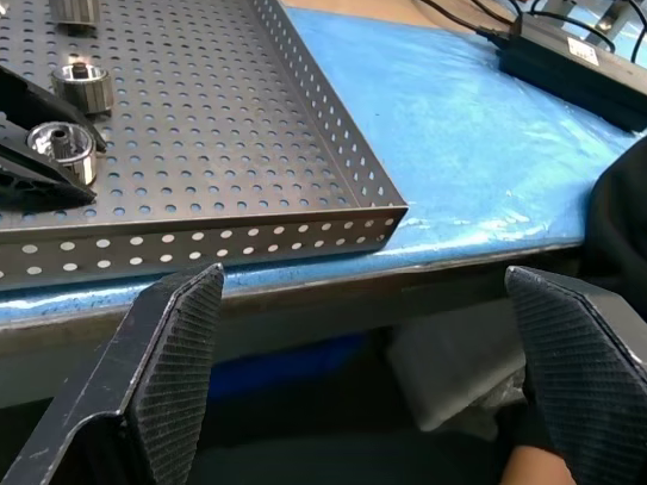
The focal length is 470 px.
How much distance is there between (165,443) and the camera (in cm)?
6.7

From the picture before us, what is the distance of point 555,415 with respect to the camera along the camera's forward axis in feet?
0.277

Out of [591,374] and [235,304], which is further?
[235,304]

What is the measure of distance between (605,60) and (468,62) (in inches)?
8.18

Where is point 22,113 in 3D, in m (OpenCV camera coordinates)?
(-0.163, -0.070, 0.246)

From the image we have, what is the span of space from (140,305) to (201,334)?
0.014 m

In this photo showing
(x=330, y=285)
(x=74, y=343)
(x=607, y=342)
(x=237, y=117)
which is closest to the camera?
(x=607, y=342)

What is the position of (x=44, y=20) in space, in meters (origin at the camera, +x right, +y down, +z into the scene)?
(-0.216, -0.172, 0.351)

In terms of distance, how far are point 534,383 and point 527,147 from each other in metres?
0.433

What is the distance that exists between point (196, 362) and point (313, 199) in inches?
9.16

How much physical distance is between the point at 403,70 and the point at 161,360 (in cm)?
48.5

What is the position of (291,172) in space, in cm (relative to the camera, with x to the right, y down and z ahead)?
(-2.2, -4.9, 32.8)

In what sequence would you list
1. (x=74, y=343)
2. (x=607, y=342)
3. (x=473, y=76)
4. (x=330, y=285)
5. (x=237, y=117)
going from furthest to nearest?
(x=473, y=76) → (x=237, y=117) → (x=330, y=285) → (x=74, y=343) → (x=607, y=342)

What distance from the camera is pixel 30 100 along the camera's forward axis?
24.3 centimetres

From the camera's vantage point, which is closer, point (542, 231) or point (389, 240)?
point (389, 240)

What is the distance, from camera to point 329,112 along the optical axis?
0.354 m

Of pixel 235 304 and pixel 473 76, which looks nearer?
pixel 235 304

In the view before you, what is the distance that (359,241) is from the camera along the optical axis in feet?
0.891

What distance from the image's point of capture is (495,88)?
552 mm

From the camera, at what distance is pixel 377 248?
0.287m

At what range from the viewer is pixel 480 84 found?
21.47 inches

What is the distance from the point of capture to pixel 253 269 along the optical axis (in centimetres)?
25.0

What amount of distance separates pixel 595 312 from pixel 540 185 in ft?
1.285
